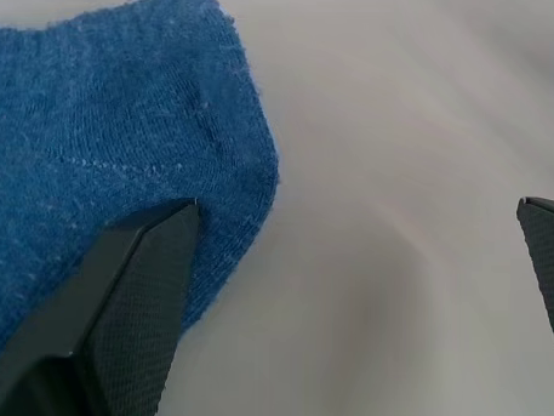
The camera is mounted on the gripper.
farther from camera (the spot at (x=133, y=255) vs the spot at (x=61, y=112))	The spot at (x=61, y=112)
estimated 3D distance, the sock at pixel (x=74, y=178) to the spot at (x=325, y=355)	63mm
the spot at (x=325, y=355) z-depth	103mm
